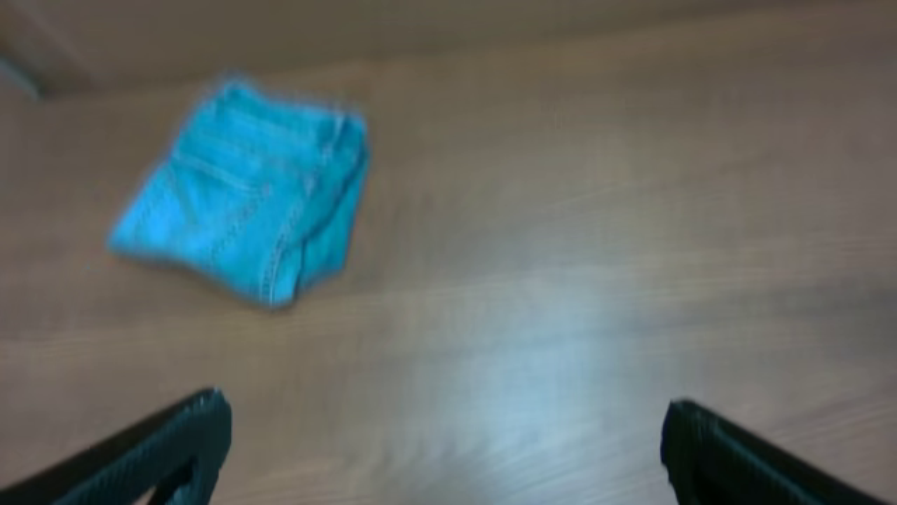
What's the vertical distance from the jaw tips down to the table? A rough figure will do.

I'd estimate 37cm.

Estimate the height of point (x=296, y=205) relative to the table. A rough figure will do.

It's 6cm up.

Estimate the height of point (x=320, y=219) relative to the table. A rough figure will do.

Its height is 4cm.

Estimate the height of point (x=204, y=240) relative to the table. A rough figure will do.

It's 6cm up.

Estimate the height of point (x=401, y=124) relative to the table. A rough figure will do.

It's 0cm up.

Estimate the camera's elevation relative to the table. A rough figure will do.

It's 47cm up.

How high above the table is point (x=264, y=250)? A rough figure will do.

It's 6cm up.

